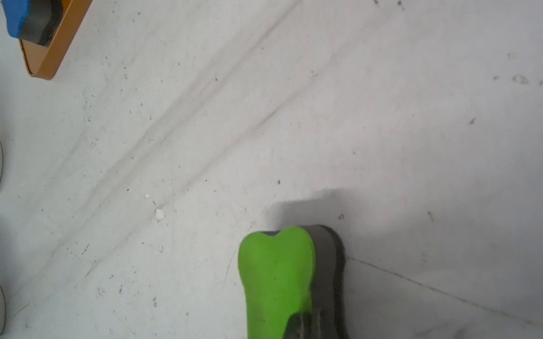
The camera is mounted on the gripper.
How much is the distance from the spot at pixel (281, 309) to the spot at pixel (100, 8), in millimetres?
It's about 233 mm.
How much is the distance from the spot at pixel (14, 201) to the table at (460, 206), in millimetres?
It's about 375 mm.
How much is the distance from the spot at pixel (201, 248) to the spot at pixel (513, 198), in millimetres?
It's about 137 mm.
How much is the distance from the spot at pixel (224, 173) to the spot at pixel (350, 280), in millimetres?
It's about 76 mm.
What's the depth of the spot at pixel (224, 173) in this frame, in millimetres?
Its depth is about 149 mm.
Of the spot at pixel (14, 201) and the spot at pixel (281, 309), which sits deeper in the scene?
That would be the spot at pixel (14, 201).
How far away does the table at (460, 206) sit from the point where this was shot, in millimetres?
Somewhere near 87 mm.
